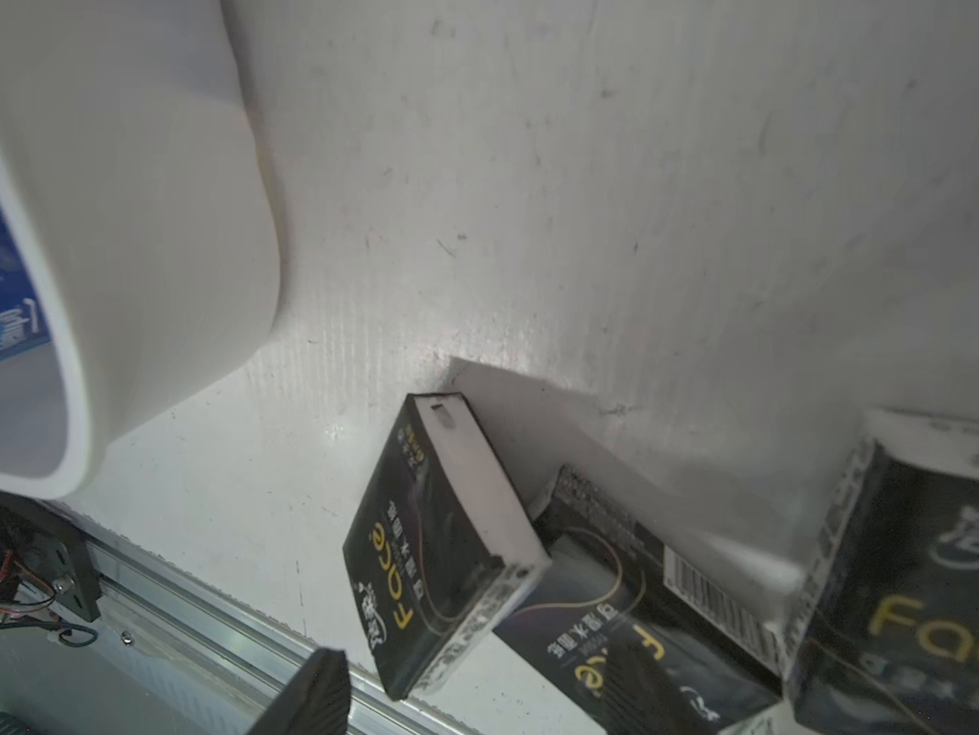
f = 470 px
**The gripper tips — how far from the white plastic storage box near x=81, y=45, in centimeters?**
My estimate: 12.2 centimeters.

